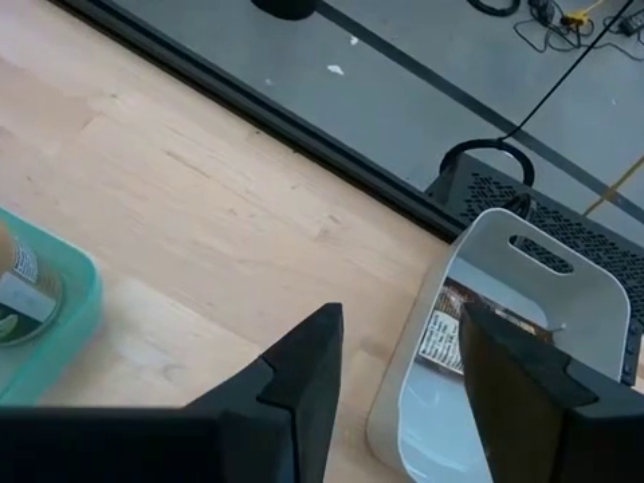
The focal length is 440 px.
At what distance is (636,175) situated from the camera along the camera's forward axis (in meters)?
1.692

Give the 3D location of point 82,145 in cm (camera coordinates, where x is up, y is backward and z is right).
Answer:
(7.2, -33.9, -17.7)

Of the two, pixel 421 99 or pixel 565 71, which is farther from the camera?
pixel 565 71

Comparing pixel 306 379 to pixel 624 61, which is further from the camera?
pixel 624 61

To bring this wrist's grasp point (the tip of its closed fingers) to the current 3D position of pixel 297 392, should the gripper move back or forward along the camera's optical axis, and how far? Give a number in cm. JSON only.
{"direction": "back", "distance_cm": 4.4}

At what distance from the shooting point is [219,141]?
14.46 inches

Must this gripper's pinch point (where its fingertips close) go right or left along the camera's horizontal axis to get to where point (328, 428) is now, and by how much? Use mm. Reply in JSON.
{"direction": "left", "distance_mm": 19}

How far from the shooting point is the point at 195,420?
0.036 metres

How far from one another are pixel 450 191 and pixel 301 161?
441mm

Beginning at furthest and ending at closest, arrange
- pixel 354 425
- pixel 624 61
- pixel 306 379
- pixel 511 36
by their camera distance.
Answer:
1. pixel 624 61
2. pixel 511 36
3. pixel 354 425
4. pixel 306 379

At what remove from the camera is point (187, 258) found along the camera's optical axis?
32.8 cm

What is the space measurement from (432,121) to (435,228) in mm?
1254

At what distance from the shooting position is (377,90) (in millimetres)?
1512

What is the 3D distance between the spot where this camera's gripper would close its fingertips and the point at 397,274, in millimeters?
258

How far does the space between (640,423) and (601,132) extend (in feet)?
6.892

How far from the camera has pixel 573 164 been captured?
1.622 m

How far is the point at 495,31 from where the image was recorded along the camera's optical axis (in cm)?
179.5

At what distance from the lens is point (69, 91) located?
1.154ft

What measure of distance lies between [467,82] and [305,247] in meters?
1.543

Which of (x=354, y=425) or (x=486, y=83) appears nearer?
(x=354, y=425)

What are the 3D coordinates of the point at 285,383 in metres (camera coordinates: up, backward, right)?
(-0.021, -0.066, -0.005)

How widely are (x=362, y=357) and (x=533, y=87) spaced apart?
5.860ft

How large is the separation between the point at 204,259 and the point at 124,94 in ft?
0.501

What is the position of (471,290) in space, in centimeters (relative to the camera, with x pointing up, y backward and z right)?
(-4.2, -36.2, 12.8)

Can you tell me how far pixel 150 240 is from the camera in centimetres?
32.6

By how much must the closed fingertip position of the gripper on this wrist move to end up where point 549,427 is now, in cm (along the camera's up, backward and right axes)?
(-0.8, 4.7, 1.3)

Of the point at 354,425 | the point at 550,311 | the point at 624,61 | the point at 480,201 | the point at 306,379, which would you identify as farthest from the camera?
the point at 624,61
